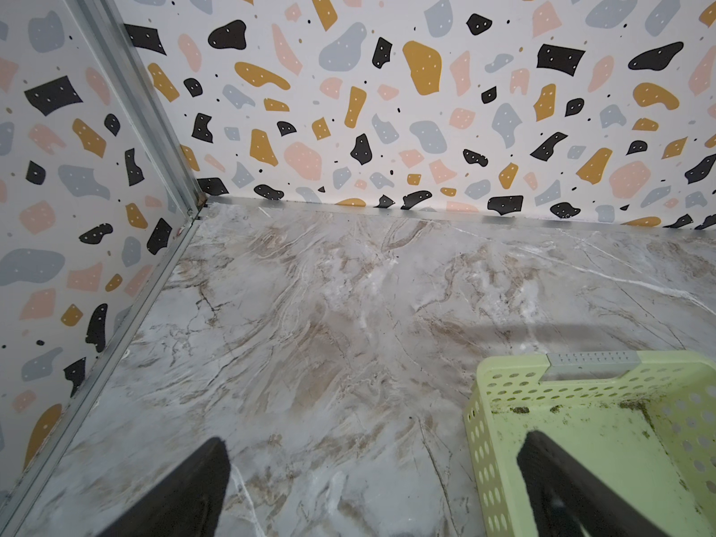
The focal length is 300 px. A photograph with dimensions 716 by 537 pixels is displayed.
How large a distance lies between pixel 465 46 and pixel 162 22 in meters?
0.348

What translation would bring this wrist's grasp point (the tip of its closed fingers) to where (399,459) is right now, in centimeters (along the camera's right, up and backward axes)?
(3.4, -11.3, -17.8)

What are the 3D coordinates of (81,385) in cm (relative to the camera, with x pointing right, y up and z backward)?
(-32.9, -13.2, -37.6)

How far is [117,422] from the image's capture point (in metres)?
0.301

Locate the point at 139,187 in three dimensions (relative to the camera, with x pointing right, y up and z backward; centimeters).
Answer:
(-30.5, 10.6, -44.5)

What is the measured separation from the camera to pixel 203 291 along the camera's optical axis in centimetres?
39.3

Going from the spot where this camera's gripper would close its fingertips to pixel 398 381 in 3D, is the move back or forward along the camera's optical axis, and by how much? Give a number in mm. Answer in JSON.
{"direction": "forward", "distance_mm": 222}

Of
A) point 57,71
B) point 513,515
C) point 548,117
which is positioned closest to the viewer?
point 513,515

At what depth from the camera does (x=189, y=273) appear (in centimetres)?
41.3

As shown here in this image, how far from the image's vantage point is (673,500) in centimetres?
24.4

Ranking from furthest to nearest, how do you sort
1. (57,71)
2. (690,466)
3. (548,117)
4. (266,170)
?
1. (266,170)
2. (548,117)
3. (57,71)
4. (690,466)

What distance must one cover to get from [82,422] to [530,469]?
1.303ft

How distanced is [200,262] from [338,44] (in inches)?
12.30

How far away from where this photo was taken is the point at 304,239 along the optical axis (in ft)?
1.470

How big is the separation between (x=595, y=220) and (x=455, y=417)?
1.394 ft

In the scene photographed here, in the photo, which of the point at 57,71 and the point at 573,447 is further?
the point at 57,71

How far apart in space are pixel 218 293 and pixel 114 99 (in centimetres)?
26.1

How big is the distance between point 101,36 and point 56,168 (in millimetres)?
146

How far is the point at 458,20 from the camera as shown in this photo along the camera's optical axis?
0.328m

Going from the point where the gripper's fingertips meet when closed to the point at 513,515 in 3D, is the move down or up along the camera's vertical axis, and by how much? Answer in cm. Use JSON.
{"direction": "down", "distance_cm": 9.4}

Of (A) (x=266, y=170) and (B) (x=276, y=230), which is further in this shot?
(A) (x=266, y=170)

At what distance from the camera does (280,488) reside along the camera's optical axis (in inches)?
10.33

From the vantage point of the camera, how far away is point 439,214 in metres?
0.491

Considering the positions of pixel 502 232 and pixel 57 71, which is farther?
pixel 502 232

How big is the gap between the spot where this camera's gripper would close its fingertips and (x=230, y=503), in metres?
0.241

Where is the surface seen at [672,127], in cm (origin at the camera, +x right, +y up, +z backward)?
(42.0, 17.5, -37.9)

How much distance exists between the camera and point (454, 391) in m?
0.308
